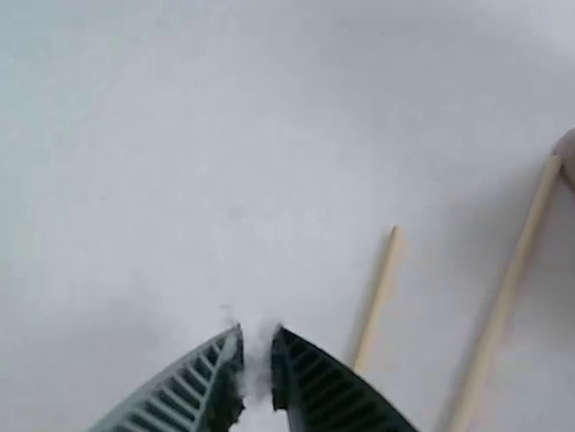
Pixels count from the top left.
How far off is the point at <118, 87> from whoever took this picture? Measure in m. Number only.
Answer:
0.24
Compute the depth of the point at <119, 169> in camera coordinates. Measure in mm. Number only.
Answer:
226
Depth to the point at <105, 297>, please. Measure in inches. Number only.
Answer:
8
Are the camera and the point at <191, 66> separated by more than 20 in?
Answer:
No
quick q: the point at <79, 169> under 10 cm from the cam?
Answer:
No
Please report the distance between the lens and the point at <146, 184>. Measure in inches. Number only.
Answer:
9
